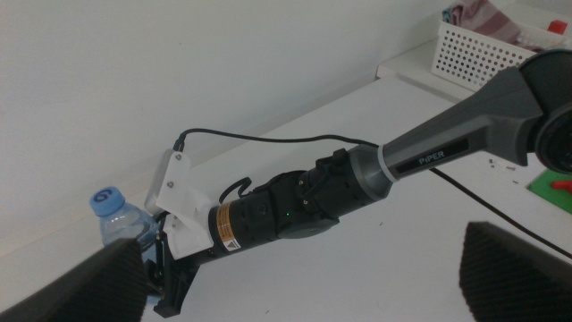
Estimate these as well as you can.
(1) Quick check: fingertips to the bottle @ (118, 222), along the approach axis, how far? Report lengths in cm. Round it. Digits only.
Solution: 26
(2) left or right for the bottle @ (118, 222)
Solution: left
